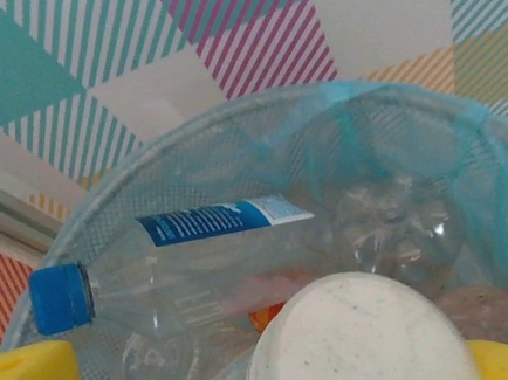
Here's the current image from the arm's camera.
**Question:** To crop this photo so the blue cap near (59, 296) is cut out but the blue-capped bottle near (172, 275) stays in, which side should be trimmed: right or left?
**Answer:** Left.

**Question:** Is the gripper's left side, from the camera's view, the side facing the blue cap near (59, 296)?
**Answer:** Yes.

**Question:** If I push the blue-capped bottle near (172, 275) from its right side, will it move away from the centre or toward the centre of the photo?
**Answer:** Away from the centre.

